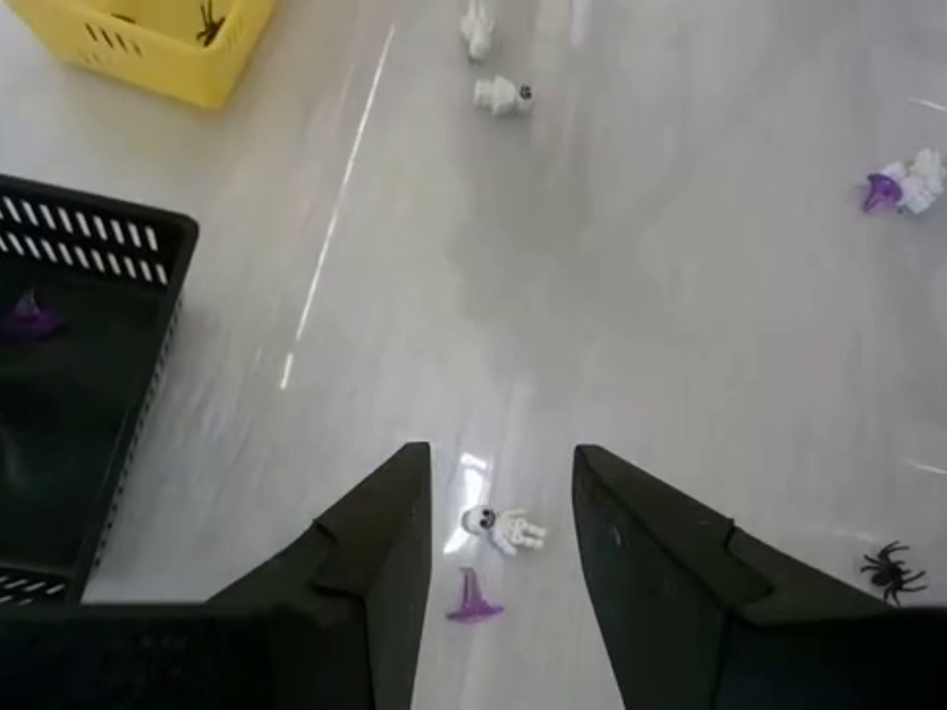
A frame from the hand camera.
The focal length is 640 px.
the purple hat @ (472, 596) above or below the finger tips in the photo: below
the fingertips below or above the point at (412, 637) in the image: above
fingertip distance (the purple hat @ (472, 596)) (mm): 185
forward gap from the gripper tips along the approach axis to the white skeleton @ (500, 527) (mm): 143
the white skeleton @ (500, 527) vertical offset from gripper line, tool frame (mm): 109 down
